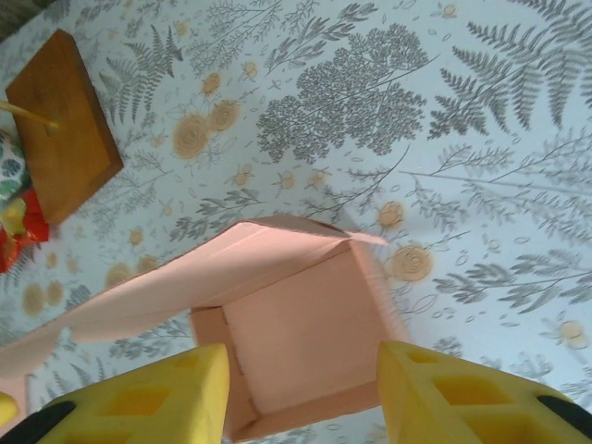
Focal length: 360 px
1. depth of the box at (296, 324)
Seen from the camera, the box at (296, 324) lies at a depth of 29.6 centimetres.
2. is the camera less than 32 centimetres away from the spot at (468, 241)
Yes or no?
Yes.
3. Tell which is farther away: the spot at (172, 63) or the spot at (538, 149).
Comparing the spot at (538, 149) and the spot at (172, 63), the more distant object is the spot at (172, 63).
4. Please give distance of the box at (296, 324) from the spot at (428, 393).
The direct distance between the box at (296, 324) and the spot at (428, 393) works out to 23.9 centimetres.
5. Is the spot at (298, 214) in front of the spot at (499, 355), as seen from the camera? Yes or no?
No.
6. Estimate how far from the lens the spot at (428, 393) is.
Relative to the camera, the spot at (428, 393) sits at a depth of 6.4 centimetres.
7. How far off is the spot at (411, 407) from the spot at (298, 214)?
Between the spot at (298, 214) and the spot at (411, 407), the distance is 24.4 centimetres.
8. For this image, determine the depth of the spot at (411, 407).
The z-distance from the camera to the spot at (411, 407) is 6.8 centimetres.
